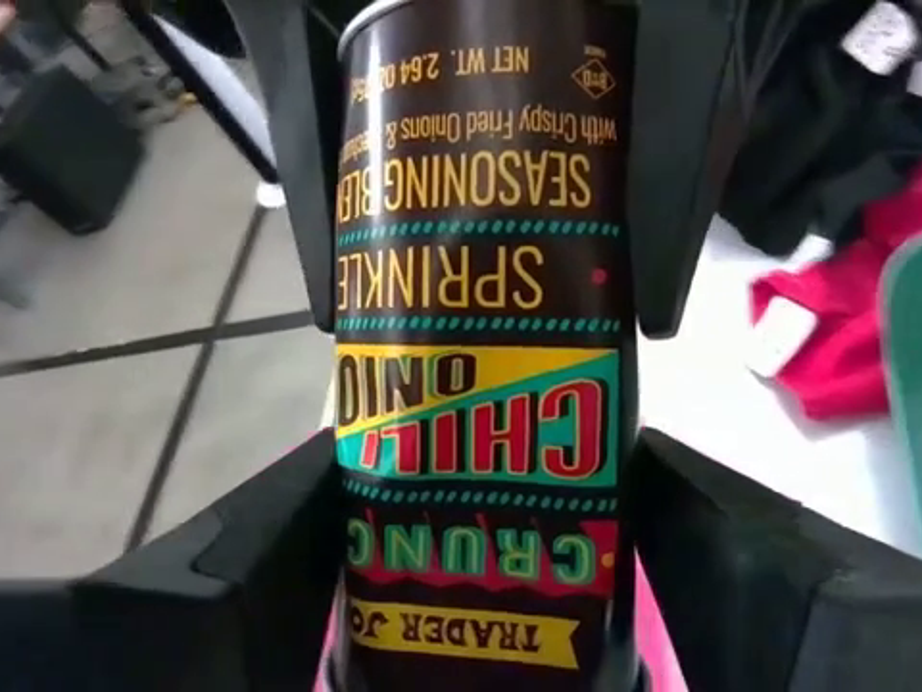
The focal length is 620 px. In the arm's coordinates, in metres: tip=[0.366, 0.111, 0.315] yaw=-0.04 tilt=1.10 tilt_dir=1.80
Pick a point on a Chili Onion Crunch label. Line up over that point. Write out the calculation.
Chili Onion Crunch label: pixel (477, 346)
Where the gripper would land: (491, 459)
Error right in the image ~ 0.014 m, ignoring height (the point only appears left of the landing spot because of the viewpoint)
Error up in the image ~ -0.006 m, ignoring height (the point only appears above the landing spot because of the viewpoint)
Image right, in the arm's axes = (cos(yaw), sin(yaw)) = (cos(-0.04), sin(-0.04)) = (0.999, -0.040)
Image up, in the arm's axes = (-sin(yaw), cos(yaw)) = (0.040, 0.999)
Move = error right * image right + error up * image up = 0.014 * (0.999, -0.040) + (-0.006) * (0.040, 0.999) = (0.014, -0.007) m
Target = tip + move = (0.366, 0.111) + (0.014, -0.007) = (0.380, 0.104) m
Distance to move = sqrt(0.014**2 + (-0.007)**2) = 0.016 m
Lined up already (within 0.02 m)? 0.016 < 0.02, so yes
